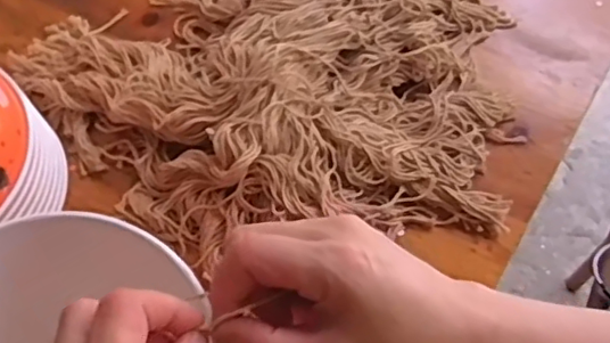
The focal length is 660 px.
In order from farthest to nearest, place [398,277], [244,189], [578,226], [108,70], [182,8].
[578,226] → [182,8] → [108,70] → [244,189] → [398,277]

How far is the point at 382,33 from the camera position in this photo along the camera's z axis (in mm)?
501

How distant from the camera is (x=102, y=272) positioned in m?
0.39

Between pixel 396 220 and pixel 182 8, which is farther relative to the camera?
pixel 182 8

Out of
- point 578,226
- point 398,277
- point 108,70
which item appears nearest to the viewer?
point 398,277

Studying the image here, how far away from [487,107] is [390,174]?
0.10 meters

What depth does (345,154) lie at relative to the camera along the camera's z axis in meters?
0.46

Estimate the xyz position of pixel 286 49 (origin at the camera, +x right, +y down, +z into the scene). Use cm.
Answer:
(-1.3, -8.3, 46.5)

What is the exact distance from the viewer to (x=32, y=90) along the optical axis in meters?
0.52

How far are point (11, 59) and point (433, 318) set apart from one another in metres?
0.41

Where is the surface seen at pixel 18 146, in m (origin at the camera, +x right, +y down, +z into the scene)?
(-0.185, -0.015, 0.431)

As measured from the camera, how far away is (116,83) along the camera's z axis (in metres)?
0.50

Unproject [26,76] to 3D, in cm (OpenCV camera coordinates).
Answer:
(-21.5, -7.2, 52.0)

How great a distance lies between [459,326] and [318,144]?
190 millimetres

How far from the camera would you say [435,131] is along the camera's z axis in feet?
1.57

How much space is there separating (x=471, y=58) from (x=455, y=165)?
10.0cm

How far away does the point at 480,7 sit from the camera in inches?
21.00

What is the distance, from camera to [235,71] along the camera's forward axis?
0.48 m

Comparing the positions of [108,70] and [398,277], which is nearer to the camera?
[398,277]

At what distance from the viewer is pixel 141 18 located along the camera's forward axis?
557mm

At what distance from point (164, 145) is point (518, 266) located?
2.733 feet

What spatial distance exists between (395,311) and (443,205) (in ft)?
0.63
